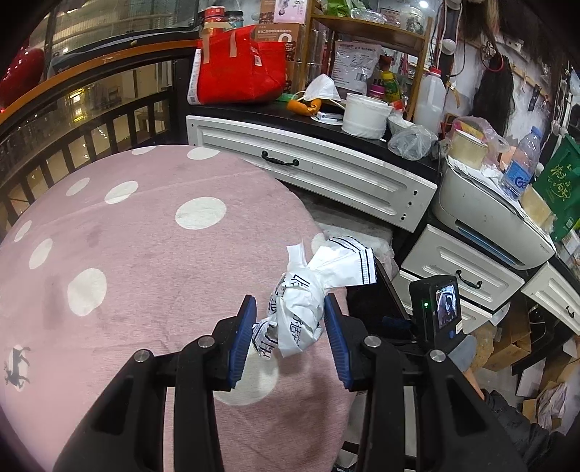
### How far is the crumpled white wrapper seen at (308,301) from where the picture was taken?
Roughly 10.5 cm.

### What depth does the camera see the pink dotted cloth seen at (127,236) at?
About 23.6 cm.

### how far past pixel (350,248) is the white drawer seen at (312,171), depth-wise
42.0 cm, approximately.

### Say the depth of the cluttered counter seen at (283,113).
Maybe 54.3 cm.

